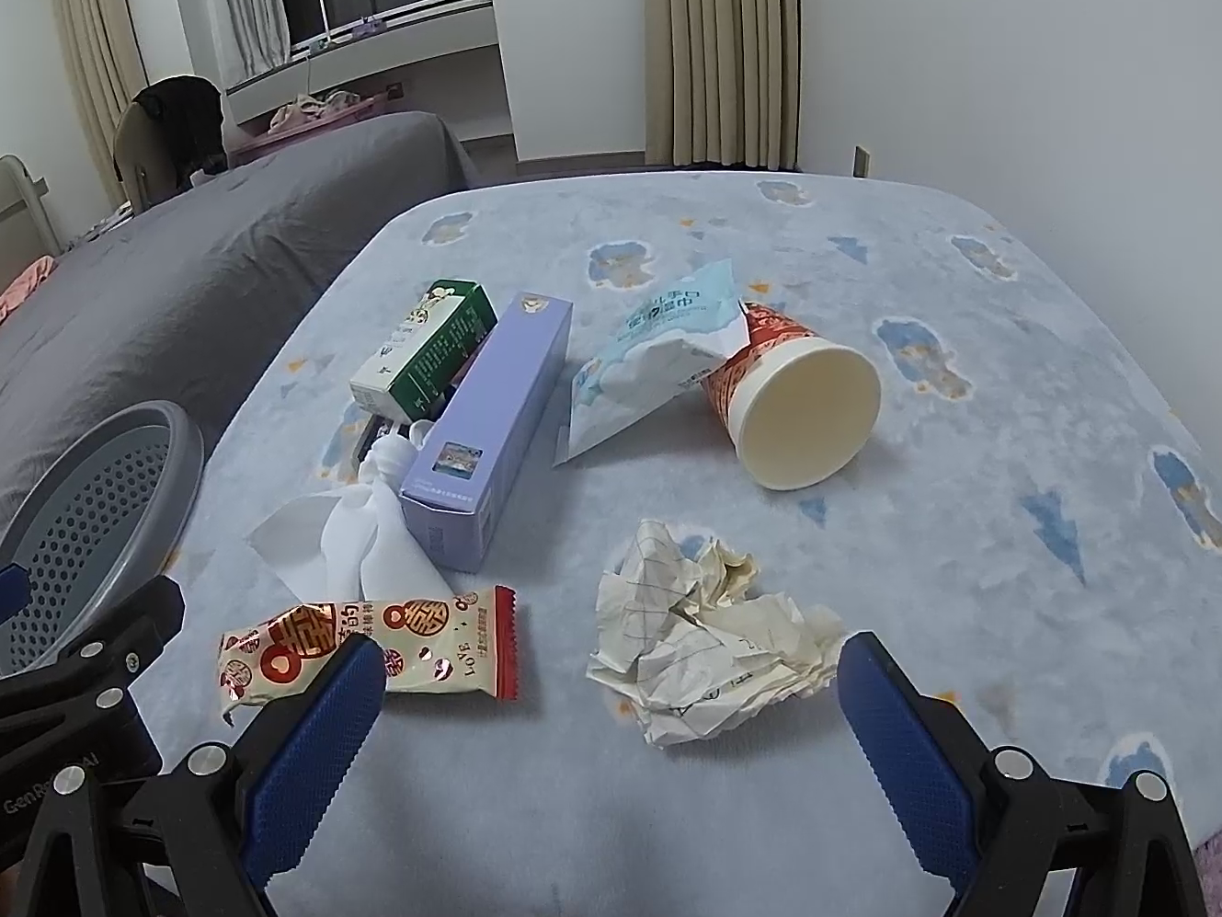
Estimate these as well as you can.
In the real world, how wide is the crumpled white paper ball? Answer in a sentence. Side to side, the width of the crumpled white paper ball is about 67mm.
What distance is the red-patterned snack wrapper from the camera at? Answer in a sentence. Along the camera's viewing axis, the red-patterned snack wrapper is 186mm out.
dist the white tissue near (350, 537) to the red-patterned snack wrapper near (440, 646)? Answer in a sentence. The direct distance between the white tissue and the red-patterned snack wrapper works out to 69mm.
